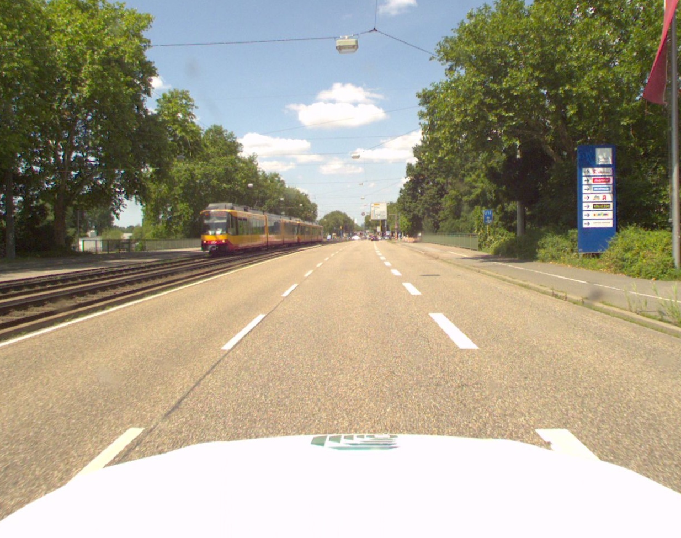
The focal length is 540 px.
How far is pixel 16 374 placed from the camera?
588cm

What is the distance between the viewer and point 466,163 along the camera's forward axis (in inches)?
2672

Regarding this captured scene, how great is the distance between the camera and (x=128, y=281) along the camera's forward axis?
18137 mm

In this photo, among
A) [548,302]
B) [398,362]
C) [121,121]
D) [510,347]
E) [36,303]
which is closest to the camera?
[398,362]

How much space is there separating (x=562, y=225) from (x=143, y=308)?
21062mm

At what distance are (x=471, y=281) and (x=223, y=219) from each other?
26121mm

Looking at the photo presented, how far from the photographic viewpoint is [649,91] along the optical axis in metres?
13.7

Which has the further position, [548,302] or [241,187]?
[241,187]

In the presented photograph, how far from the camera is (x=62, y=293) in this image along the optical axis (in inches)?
597

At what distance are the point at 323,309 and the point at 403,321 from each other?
2.11 metres

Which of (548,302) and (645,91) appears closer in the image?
(548,302)

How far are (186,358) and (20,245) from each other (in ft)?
136

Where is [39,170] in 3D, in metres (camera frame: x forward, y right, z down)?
(44.40, -24.99, -8.13)

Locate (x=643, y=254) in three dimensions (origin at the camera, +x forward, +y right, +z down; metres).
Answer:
(15.83, 9.05, -0.46)

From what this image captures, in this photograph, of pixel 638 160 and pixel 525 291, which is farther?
pixel 638 160

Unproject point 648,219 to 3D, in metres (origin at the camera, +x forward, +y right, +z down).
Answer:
(22.83, 13.30, -2.13)

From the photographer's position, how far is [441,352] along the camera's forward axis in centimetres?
691

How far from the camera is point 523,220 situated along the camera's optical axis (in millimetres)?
31436

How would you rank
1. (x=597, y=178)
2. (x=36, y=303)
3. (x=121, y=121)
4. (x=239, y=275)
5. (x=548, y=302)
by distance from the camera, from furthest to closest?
(x=121, y=121) > (x=597, y=178) > (x=239, y=275) > (x=36, y=303) > (x=548, y=302)

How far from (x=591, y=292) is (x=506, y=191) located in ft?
61.5

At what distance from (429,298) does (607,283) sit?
5044 millimetres

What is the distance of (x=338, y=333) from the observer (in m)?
8.09

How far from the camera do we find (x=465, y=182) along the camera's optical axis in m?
63.1
